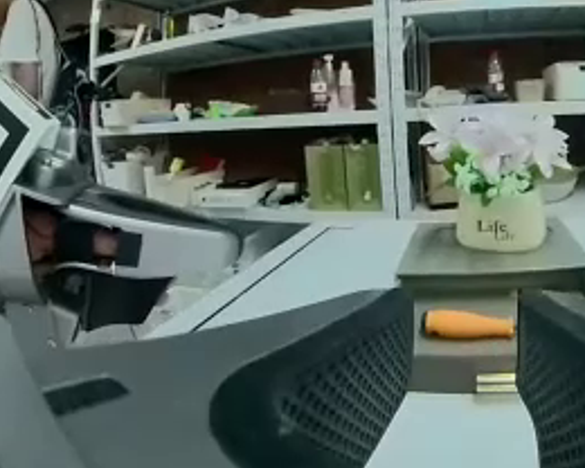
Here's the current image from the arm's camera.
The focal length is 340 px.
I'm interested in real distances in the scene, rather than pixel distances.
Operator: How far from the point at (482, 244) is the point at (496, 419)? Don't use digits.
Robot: Twenty-three centimetres.
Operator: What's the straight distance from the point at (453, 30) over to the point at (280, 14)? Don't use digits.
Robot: One hundred sixteen centimetres.
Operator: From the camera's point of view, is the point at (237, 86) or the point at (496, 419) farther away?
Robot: The point at (237, 86).
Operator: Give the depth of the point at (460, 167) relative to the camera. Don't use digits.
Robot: Thirty-four centimetres.
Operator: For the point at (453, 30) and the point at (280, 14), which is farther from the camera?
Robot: The point at (280, 14).
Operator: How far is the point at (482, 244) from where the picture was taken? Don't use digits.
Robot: Forty centimetres.
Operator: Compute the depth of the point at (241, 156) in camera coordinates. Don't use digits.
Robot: Two hundred forty-four centimetres.
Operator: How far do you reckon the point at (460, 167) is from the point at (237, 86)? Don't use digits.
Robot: Two hundred twenty-four centimetres.
